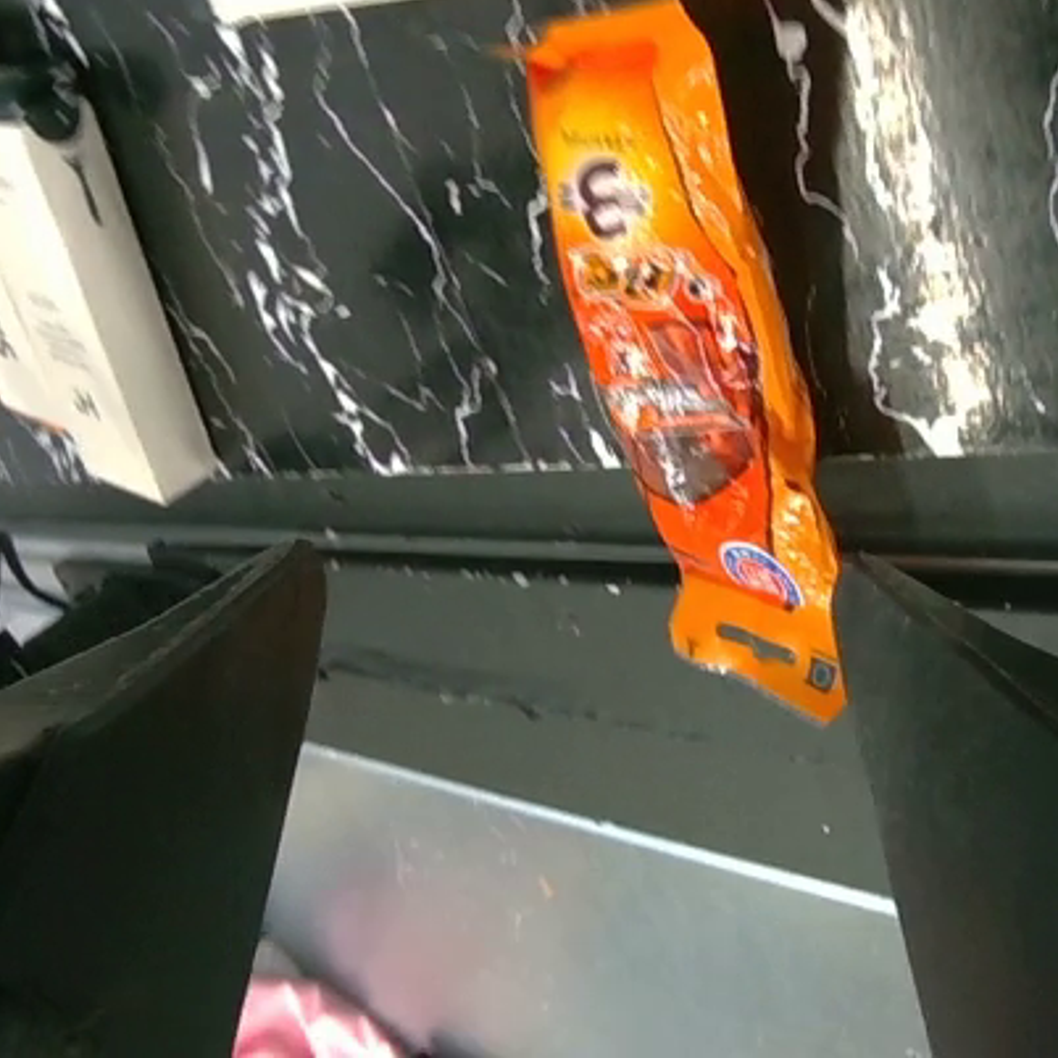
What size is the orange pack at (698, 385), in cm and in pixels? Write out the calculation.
Real span ≈ 17.5 cm
Endpoints: (594, 17), (789, 703)
Span in pixels = √((789 - 594)² + (703 - 17)²) = 713 px
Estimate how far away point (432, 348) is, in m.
0.337
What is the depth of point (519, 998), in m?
0.568
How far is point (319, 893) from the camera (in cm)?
67.8
